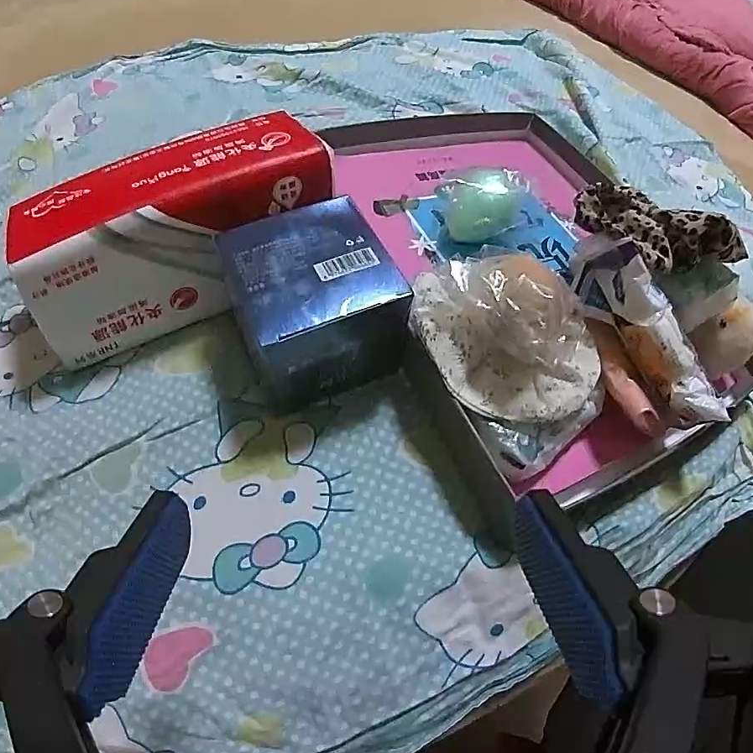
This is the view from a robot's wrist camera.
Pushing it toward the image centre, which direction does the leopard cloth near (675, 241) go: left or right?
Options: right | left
left
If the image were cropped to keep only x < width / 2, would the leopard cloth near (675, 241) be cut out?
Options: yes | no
yes
